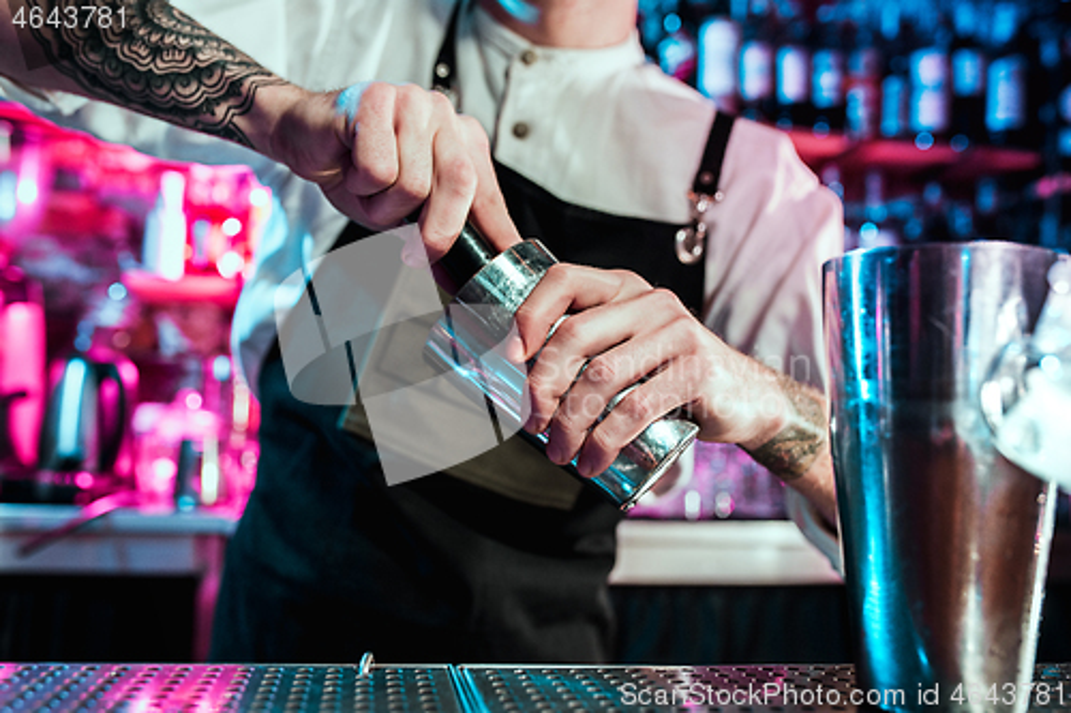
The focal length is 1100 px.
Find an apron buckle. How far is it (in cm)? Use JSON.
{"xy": [697, 230], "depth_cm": 74.9}
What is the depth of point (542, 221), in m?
0.754
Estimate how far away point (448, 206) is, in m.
0.448
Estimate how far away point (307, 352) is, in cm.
72.6
